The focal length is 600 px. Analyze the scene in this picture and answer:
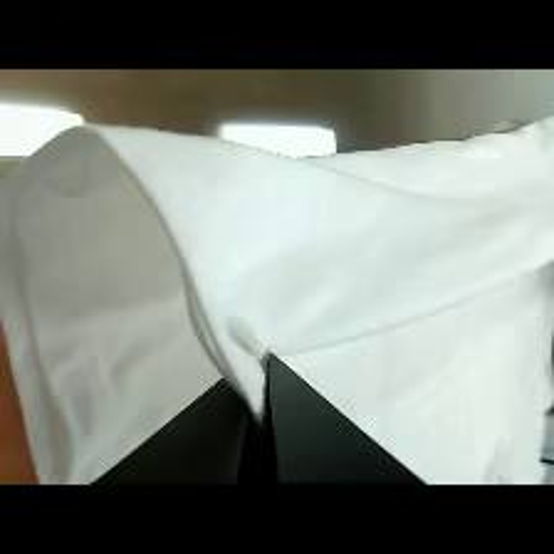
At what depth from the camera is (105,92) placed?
0.203 meters

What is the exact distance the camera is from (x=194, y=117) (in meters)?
0.236

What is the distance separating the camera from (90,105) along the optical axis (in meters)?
0.199

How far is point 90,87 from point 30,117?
0.95 inches

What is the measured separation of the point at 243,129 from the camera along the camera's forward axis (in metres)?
0.259

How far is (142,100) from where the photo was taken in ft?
0.706

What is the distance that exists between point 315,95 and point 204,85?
0.259 ft

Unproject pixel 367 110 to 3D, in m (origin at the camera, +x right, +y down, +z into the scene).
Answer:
(0.061, -0.098, 0.331)

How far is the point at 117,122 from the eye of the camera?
20.8 cm

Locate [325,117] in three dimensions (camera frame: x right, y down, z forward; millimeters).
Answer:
(34, -87, 305)

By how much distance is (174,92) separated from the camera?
227mm

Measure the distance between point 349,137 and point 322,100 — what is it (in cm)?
2.9

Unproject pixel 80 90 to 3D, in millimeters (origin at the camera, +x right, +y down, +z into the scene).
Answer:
(-59, -65, 196)

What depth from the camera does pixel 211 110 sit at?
0.798 ft

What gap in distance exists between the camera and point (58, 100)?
0.627 ft

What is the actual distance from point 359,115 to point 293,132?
0.060m
